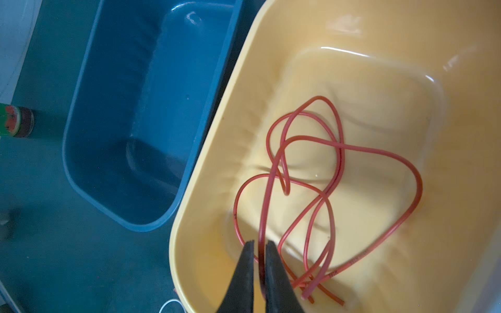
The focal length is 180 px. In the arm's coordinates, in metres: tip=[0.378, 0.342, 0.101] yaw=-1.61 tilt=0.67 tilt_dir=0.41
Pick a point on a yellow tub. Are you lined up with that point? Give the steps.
Yellow tub: at (402, 62)
Going straight down, the gripper lands at: (282, 219)
Offset right in the picture: about 0.106 m
Offset up in the picture: about 0.130 m
Picture right, in the arm's axes = (cos(yaw), sin(yaw)) = (cos(-1.61), sin(-1.61)) = (-0.039, -0.999)
Picture up, in the arm's axes = (-sin(yaw), cos(yaw)) = (0.999, -0.039)
Move = offset right * picture right + offset up * picture up = 0.106 * (-0.039, -0.999) + 0.130 * (0.999, -0.039) = (0.126, -0.111) m
Goal = tip + move = (0.378, 0.342) + (0.126, -0.111) = (0.504, 0.231) m
Length of the move = sqrt(0.126^2 + (-0.111)^2) = 0.168 m
Lined up (within 0.02 m)? 0.168 >= 0.02, so no
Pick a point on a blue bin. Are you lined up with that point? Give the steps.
Blue bin: at (164, 48)
Going straight down, the gripper lands at: (282, 219)
Offset right in the picture: about -0.155 m
Offset up in the picture: about 0.197 m
Picture right, in the arm's axes = (cos(yaw), sin(yaw)) = (cos(-1.61), sin(-1.61)) = (-0.039, -0.999)
Picture up, in the arm's axes = (-sin(yaw), cos(yaw)) = (0.999, -0.039)
Move = offset right * picture right + offset up * picture up = -0.155 * (-0.039, -0.999) + 0.197 * (0.999, -0.039) = (0.203, 0.147) m
Goal = tip + move = (0.378, 0.342) + (0.203, 0.147) = (0.581, 0.489) m
Length of the move = sqrt(0.203^2 + 0.147^2) = 0.251 m
Lined up (within 0.02 m)? 0.251 >= 0.02, so no
